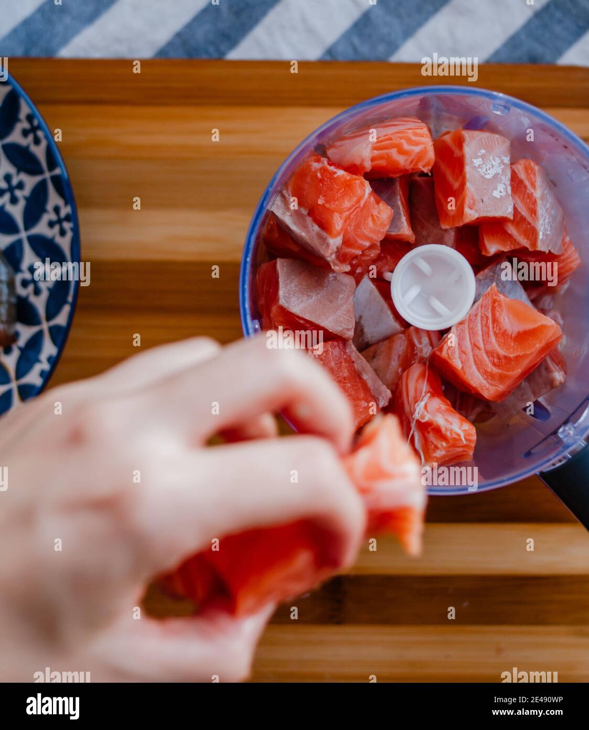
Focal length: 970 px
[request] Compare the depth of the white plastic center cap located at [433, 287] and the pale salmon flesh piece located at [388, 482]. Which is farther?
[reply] the white plastic center cap
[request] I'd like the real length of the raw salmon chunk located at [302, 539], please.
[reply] 60 mm
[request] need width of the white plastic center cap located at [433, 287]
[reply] 29 mm
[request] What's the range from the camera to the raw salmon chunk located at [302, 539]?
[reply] 217 mm
